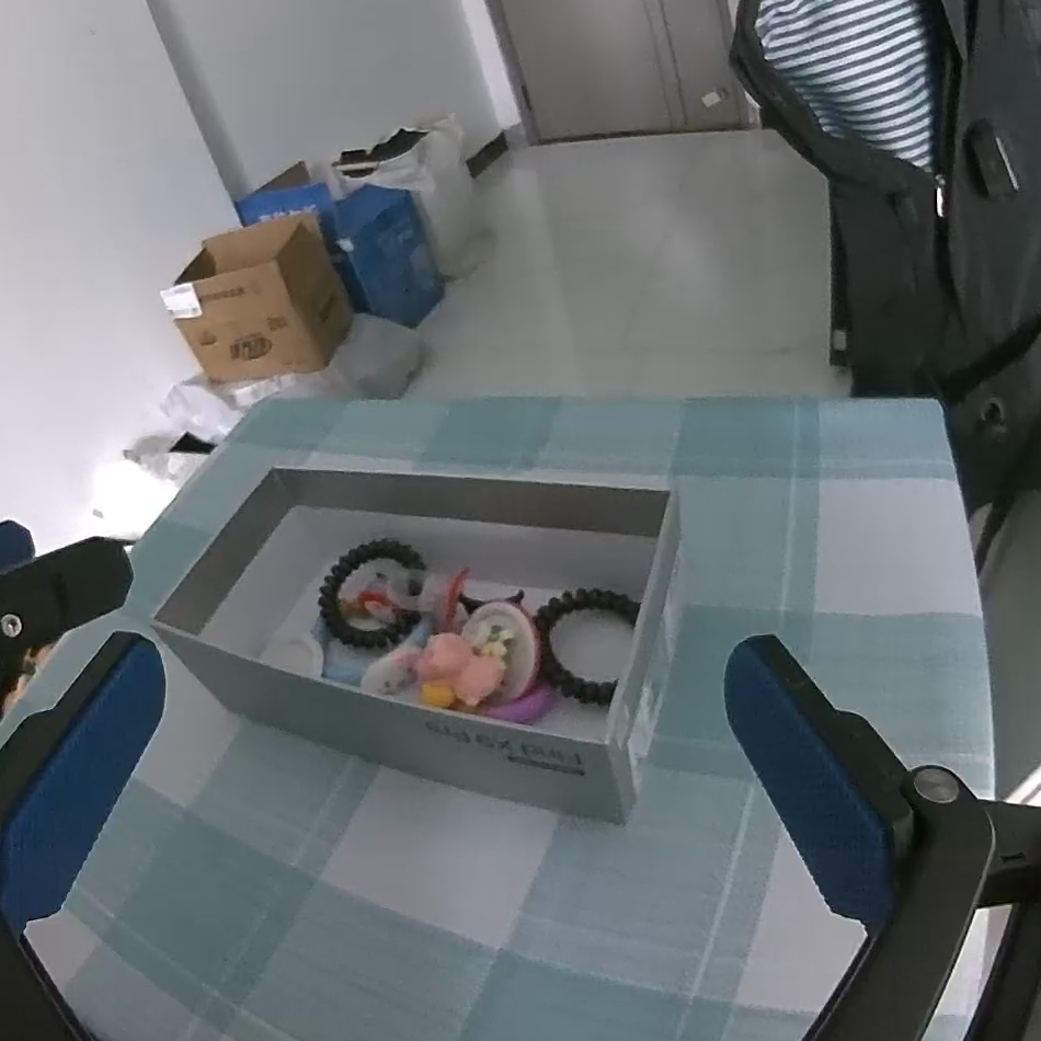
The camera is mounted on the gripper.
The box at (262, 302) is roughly 29.7 cm across.
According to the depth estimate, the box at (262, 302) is 107.0 cm from the camera.
